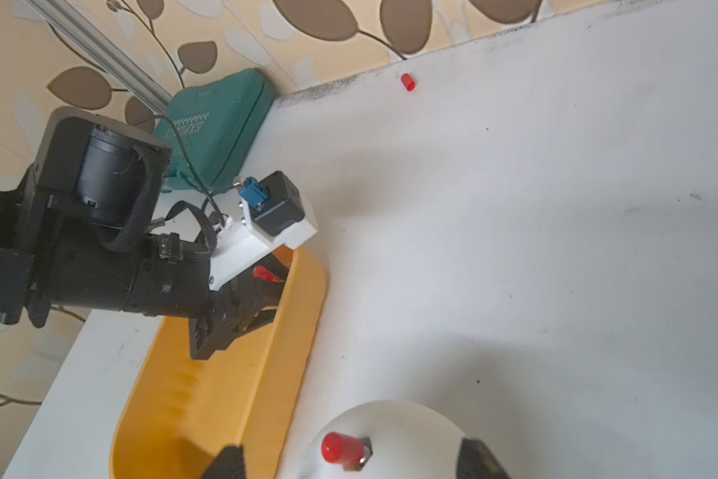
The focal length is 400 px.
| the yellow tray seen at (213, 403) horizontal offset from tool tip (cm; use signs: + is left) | +13.8 |
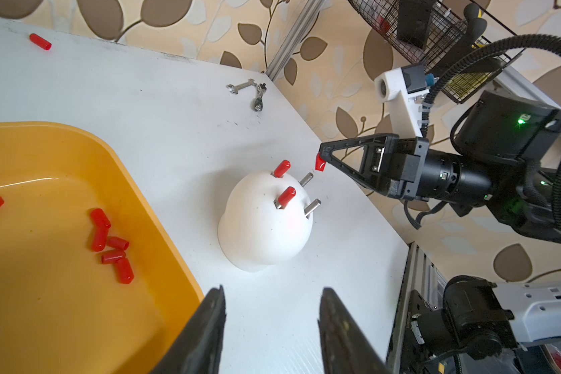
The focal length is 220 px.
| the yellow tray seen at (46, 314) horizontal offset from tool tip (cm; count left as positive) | +18.2 |
